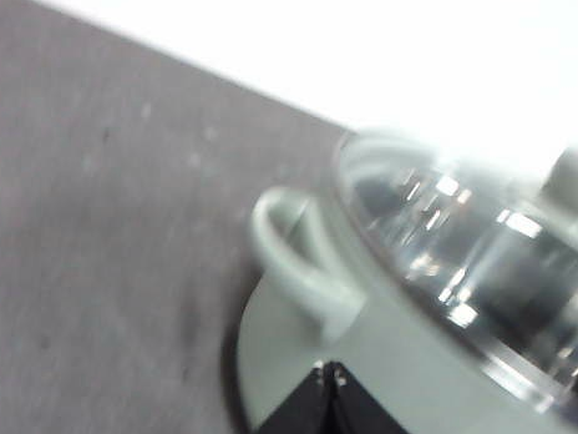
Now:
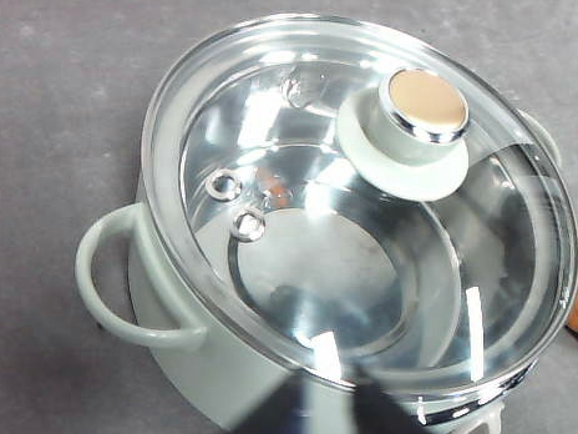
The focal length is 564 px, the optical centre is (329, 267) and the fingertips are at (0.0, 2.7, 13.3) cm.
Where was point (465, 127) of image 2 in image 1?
out of view
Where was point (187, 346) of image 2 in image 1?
[333, 318]
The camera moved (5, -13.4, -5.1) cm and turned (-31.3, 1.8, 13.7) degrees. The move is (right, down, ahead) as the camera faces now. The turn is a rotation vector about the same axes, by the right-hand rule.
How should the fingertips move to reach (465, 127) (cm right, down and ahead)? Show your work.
In image 1: out of view, so can't triangulate
Depth by eye ≈ 26.1 cm
Right of the camera = (x − centre x) × depth / focal length = (465 − 329) × 26.1 / 564 = 6.3 cm
Down from the camera = (y − centre y) × depth / focal length = (127 − 267) × 26.1 / 564 = -6.5 cm
From the fingertips = (right, down, depth) − fingertips = (6.3, -6.5, 26.1) − (0.0, 2.7, 13.3) = (6.3, -9.2, 12.8) cm
Between the fingers? no
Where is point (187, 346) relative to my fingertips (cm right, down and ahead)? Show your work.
In image 1: (333, 318)
Lens distortion: small
Corrected for the turn = (333, 318) rotated by (31.3, -1.8, -13.7) degrees = (287, -7)
Disparity in y = -7 − 346 = -353 px
Pixels from centre = -7 − 267 = -274 px
Depth = (focal length × move down − pixels from centre × move ahead) / disparity = (564 × (-13.4) − (-274) × (-5.1)) / (-353) = (-7557.6 − 1397.4) / (-353) = -8955 / (-353) = 25.4 cm
Right of the camera = (x − centre x) × depth / focal length = (187 − 329) × 25.4 / 564 = -6.4 cm
Down from the camera = (y − centre y) × depth / focal length = (346 − 267) × 25.4 / 564 = 3.6 cm
From the fingertips = (right, down, depth) − fingertips = (-6.4, 3.6, 25.4) − (0.0, 2.7, 13.3) = (-6.4, 0.9, 12.1) cm
Between the fingers? no
